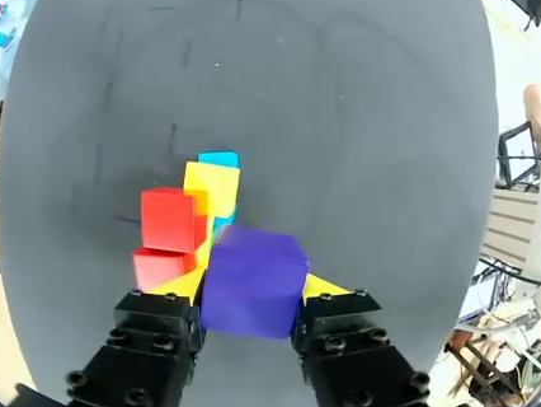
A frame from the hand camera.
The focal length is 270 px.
The spot at pixel (x=282, y=88) has a depth from the camera of 23 centimetres.
The vector from the purple cube at (x=255, y=271) to the red cubes at (x=168, y=220) has a length of 7 centimetres.
The distance between the lens and the purple cube at (x=255, y=271) is 8 centimetres.
When the red cubes at (x=168, y=220) and the spot at pixel (x=154, y=12) are compared by distance to the camera, the closer is the red cubes at (x=168, y=220).
